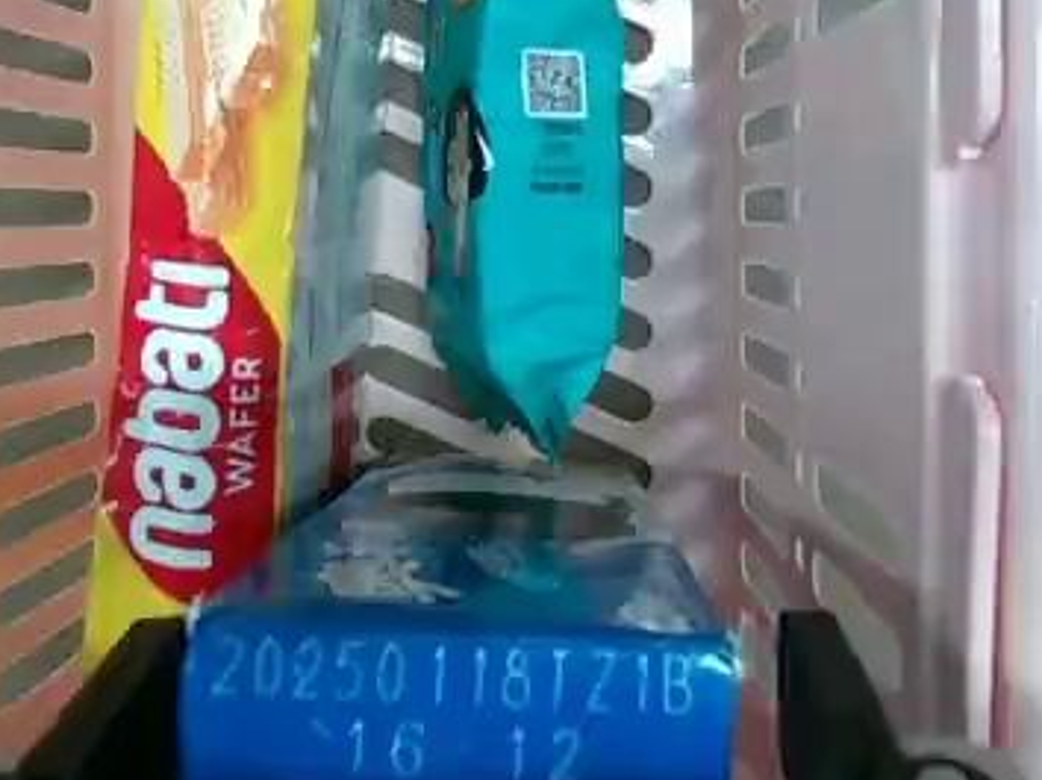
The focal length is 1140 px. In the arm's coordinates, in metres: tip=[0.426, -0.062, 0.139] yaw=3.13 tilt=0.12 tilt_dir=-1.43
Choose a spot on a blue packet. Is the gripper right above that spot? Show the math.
Blue packet: at (460, 749)
Going straight down, the gripper lands at: (495, 633)
Offset right in the image ≈ 0.000 m
Offset up in the image ≈ 0.002 m
Image right, in the arm's axes = (cos(yaw), sin(yaw)) = (cos(3.13), sin(3.13)) = (-1.000, 0.012)
Image up, in the arm's axes = (-sin(yaw), cos(yaw)) = (-0.012, -1.000)
Move = offset right · image right + offset up · image up = 0.000 · (-1.000, 0.012) + 0.002 · (-0.012, -1.000) = (0.000, -0.002) m
New position = tip + move = (0.426, -0.062) + (0.000, -0.002) = (0.426, -0.064) m
Length of the move = √(0.000² + (-0.002)²) = 0.002 m
Lined up (within 0.02 m)? 0.002 < 0.02, so yes
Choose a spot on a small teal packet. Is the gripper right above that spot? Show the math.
Small teal packet: at (525, 183)
Going straight down, the gripper lands at: (495, 633)
Offset right in the image ≈ 0.001 m
Offset up in the image ≈ 0.065 m
Image right, in the arm's axes = (cos(yaw), sin(yaw)) = (cos(3.13), sin(3.13)) = (-1.000, 0.012)
Image up, in the arm's axes = (-sin(yaw), cos(yaw)) = (-0.012, -1.000)
Move = offset right · image right + offset up · image up = 0.001 · (-1.000, 0.012) + 0.065 · (-0.012, -1.000) = (-0.002, -0.065) m
New position = tip + move = (0.426, -0.062) + (-0.002, -0.065) = (0.424, -0.127) m
Length of the move = √((-0.002)² + (-0.065)²) = 0.065 m
Lined up (within 0.02 m)? 0.065 ≥ 0.02, so no
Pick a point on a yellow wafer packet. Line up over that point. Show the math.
Yellow wafer packet: at (242, 113)
Going straight down, the gripper lands at: (495, 633)
Offset right in the image ≈ -0.045 m
Offset up in the image ≈ 0.075 m
Image right, in the arm's axes = (cos(yaw), sin(yaw)) = (cos(3.13), sin(3.13)) = (-1.000, 0.012)
Image up, in the arm's axes = (-sin(yaw), cos(yaw)) = (-0.012, -1.000)
Move = offset right · image right + offset up · image up = -0.045 · (-1.000, 0.012) + 0.075 · (-0.012, -1.000) = (0.044, -0.076) m
New position = tip + move = (0.426, -0.062) + (0.044, -0.076) = (0.470, -0.138) m
Length of the move = √(0.044² + (-0.076)²) = 0.088 m
Lined up already (within 0.02 m)? 0.088 ≥ 0.02, so no
